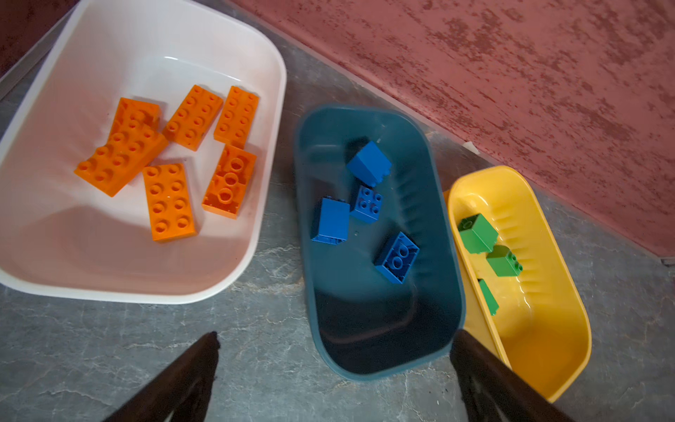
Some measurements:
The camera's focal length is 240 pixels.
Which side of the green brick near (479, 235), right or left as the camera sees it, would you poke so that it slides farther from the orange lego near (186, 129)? left
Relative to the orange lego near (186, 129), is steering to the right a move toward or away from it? away from
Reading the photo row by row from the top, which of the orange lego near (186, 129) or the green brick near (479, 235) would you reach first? the orange lego
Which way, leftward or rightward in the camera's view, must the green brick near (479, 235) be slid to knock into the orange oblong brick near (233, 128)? leftward
